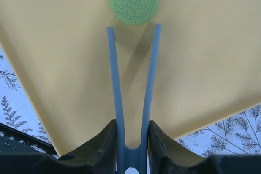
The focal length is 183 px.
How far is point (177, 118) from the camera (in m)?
0.182
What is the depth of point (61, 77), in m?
0.177
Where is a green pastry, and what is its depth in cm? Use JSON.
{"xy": [134, 9], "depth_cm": 15.9}
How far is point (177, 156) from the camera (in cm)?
7.4
